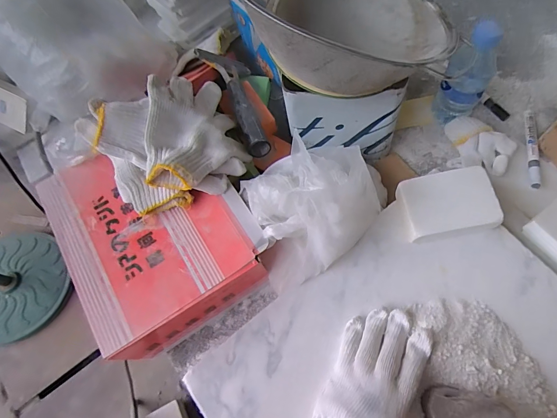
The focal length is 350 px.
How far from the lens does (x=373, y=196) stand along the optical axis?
0.41 meters

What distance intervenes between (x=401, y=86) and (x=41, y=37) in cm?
45.5

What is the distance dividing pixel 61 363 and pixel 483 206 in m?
1.38

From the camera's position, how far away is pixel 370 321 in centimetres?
39.6

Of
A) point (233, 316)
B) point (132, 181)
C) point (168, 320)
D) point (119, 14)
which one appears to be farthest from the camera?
point (119, 14)

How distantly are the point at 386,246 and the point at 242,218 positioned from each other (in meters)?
0.18

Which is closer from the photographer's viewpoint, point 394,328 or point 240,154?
point 394,328

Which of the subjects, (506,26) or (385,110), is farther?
(506,26)

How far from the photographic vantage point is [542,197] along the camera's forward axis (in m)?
0.46

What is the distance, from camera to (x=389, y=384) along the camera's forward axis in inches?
13.65

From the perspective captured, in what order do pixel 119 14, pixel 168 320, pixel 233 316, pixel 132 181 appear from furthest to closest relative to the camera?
pixel 119 14 → pixel 233 316 → pixel 132 181 → pixel 168 320

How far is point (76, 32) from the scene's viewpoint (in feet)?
1.64

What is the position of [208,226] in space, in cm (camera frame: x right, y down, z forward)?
(-7.9, 2.0, 41.5)

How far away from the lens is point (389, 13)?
0.41m

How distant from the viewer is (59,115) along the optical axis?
530 mm

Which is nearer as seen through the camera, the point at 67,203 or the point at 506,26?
the point at 67,203

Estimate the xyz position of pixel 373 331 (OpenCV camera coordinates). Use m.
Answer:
(0.108, 0.138, 0.389)

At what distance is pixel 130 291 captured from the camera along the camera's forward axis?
0.40 meters

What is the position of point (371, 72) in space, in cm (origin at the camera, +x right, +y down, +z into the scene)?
(8.3, -12.0, 30.3)

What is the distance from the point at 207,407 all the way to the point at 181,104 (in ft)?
1.16

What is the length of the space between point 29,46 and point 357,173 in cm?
44.3

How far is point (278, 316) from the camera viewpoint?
16.76 inches

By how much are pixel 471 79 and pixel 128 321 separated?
531 mm
